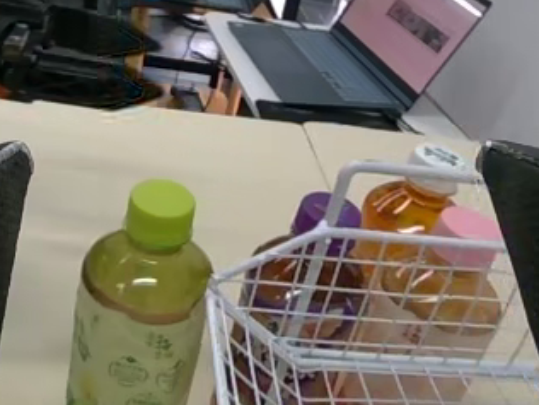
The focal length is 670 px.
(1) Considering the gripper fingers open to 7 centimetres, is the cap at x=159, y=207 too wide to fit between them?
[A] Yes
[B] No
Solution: [B]
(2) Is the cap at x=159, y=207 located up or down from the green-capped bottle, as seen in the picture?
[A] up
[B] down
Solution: [A]
